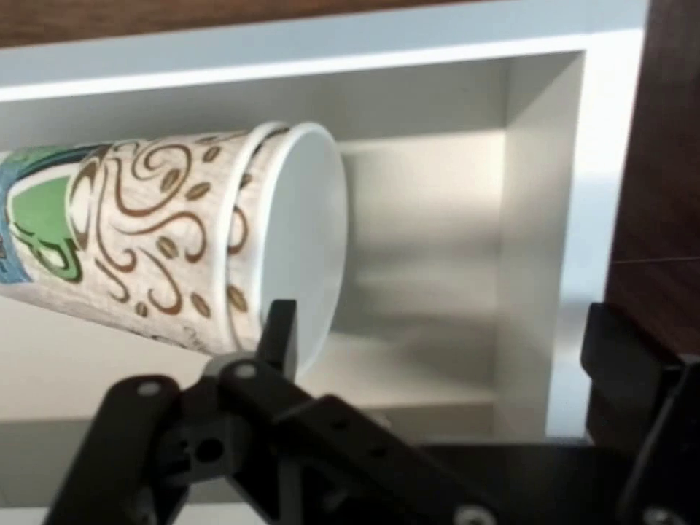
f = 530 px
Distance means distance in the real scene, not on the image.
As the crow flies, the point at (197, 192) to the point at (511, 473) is 111 mm.
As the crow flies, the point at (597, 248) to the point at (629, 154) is 391 mm.
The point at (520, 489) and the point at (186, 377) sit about 228 mm from each other.
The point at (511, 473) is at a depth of 89 mm.
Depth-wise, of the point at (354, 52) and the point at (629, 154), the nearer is the point at (354, 52).
